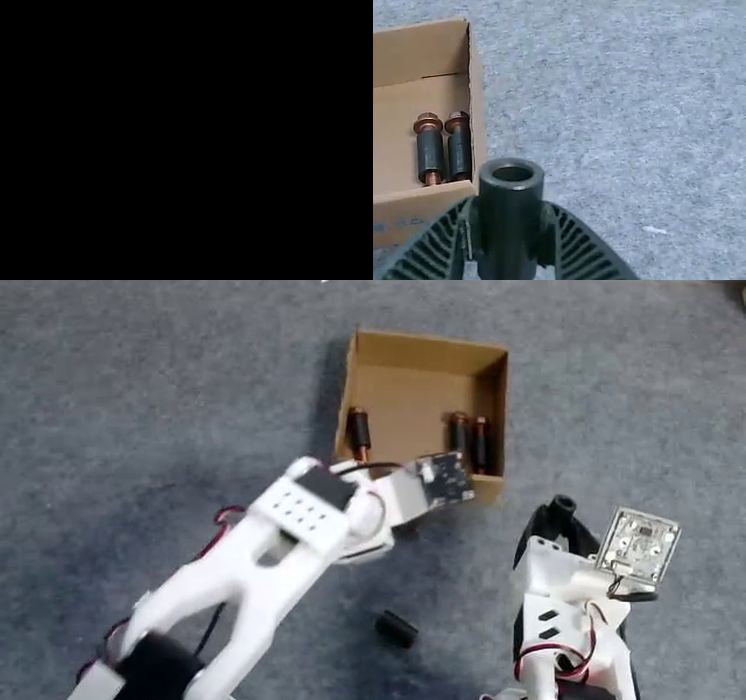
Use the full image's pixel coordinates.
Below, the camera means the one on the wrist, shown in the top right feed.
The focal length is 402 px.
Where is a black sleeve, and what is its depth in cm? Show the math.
Position in the image: (508, 188)
Edge pixels: (479, 221), (540, 226)
Apparent size = √((540 − 479)² + (226 − 221)²) = 61 px
Physical size ≈ 1.6 cm
Depth = focal length × physical size ÷ apparent size = 402 × 1.6 ÷ 61 = 10.5 cm
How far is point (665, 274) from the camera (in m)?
0.221
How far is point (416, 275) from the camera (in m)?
0.089
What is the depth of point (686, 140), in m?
0.274
